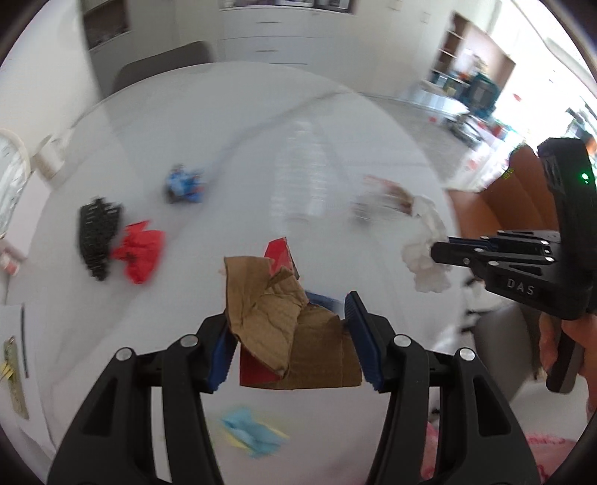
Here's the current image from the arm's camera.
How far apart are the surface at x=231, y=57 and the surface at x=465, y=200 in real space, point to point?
2.099 m

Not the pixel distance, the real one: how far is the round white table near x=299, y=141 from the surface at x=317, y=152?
0.043 m

